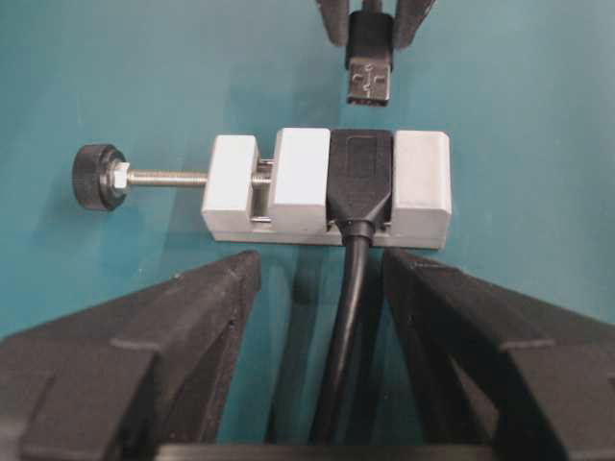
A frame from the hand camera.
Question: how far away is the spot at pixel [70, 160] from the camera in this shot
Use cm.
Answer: Roughly 18.4 cm.

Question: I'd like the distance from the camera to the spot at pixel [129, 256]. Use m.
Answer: Around 0.166 m.

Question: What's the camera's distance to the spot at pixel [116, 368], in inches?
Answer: The depth is 2.9 in.

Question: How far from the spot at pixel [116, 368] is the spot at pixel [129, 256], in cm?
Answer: Close to 9.6 cm.

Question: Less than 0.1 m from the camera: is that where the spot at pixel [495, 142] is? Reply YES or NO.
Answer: NO

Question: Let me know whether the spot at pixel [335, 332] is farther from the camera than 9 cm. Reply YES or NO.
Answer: YES

